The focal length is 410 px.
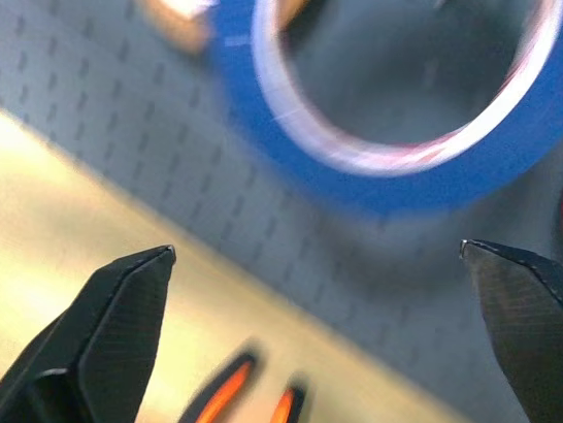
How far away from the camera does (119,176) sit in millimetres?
271

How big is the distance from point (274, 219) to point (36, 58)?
0.186 metres

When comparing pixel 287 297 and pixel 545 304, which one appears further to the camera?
pixel 287 297

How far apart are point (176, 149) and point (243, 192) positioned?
1.98 inches

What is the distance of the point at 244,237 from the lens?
0.850 feet

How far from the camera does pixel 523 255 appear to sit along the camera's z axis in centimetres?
8.5

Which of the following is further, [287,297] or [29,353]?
[287,297]

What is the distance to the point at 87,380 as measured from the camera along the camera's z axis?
0.199 ft

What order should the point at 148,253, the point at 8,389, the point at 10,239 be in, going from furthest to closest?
the point at 10,239 → the point at 148,253 → the point at 8,389

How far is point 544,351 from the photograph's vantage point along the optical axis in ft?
0.237

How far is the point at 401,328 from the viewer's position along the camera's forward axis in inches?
9.82

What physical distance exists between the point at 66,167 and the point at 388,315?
0.234m

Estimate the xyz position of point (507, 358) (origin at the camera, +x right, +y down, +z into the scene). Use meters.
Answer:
(0.048, 0.031, 0.085)

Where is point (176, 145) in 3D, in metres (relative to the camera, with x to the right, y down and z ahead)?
(-0.065, -0.041, 0.256)

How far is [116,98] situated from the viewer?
0.257m

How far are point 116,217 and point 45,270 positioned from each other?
0.173ft

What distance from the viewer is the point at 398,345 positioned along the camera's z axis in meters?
0.252

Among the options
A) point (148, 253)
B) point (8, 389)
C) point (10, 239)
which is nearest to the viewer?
point (8, 389)

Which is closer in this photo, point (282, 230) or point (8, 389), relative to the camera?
point (8, 389)

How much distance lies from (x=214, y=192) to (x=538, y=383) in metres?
0.210

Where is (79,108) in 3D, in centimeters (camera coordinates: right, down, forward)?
(-13.1, -6.7, 26.5)

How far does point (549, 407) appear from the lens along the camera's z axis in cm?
7.1

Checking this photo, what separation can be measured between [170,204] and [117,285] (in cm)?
19.6
